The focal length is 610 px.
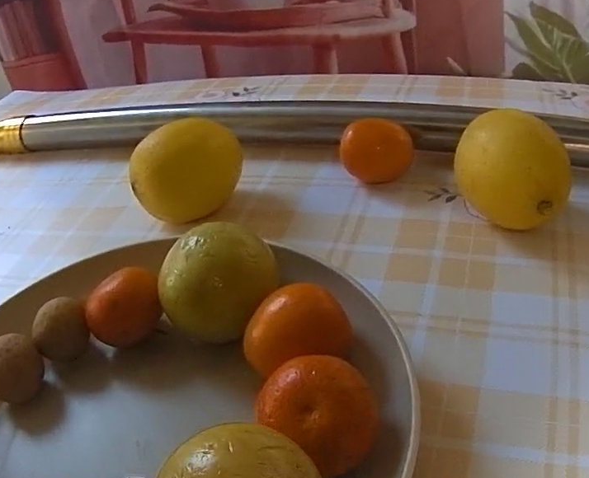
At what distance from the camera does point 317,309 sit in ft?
0.690

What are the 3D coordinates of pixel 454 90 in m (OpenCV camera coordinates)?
(0.118, -0.113, 0.438)

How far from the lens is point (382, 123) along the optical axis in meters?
0.331

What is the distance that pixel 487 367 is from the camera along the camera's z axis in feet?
0.730

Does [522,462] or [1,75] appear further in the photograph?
[1,75]

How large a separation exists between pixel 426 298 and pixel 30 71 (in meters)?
0.943

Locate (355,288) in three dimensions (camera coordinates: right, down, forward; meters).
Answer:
(0.023, 0.018, 0.227)

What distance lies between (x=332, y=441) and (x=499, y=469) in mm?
61

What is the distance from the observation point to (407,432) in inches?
6.95

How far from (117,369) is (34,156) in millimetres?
280

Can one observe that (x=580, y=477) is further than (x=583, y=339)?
No

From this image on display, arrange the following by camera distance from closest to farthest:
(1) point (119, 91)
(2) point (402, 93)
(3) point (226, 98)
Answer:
(2) point (402, 93), (3) point (226, 98), (1) point (119, 91)

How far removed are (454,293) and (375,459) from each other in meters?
0.100

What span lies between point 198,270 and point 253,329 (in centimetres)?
3.1

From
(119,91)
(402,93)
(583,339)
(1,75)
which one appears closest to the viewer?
(583,339)

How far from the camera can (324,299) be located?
21.4 centimetres

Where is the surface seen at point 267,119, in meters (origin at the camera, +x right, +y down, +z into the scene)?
(-0.016, -0.074, 0.376)

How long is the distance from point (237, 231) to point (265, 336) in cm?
4.7

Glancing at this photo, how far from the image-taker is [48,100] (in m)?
0.590

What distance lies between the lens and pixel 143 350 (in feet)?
0.819

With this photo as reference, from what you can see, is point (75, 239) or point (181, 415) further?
point (75, 239)

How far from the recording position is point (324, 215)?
322 millimetres

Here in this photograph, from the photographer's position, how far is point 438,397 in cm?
21.5
